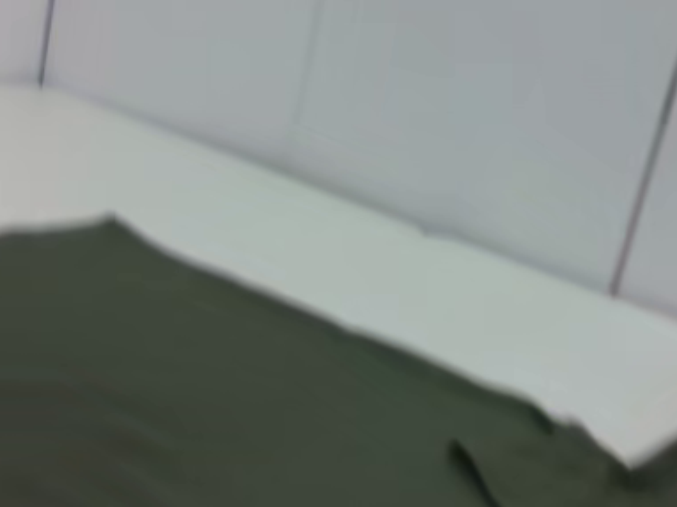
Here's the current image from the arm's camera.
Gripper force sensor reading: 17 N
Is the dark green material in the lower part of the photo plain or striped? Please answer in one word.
Plain.
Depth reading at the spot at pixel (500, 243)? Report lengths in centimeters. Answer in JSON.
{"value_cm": 103.7}
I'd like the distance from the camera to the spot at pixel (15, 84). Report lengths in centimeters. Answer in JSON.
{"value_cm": 129.7}
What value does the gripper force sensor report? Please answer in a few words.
It reports 17 N.
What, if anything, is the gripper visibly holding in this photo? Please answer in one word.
Nothing.
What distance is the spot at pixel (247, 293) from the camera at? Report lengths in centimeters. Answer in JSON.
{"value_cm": 74.6}
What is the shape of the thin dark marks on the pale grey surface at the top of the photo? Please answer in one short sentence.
They are narrow, straight lines.
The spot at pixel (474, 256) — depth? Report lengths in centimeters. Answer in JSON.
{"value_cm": 101.5}
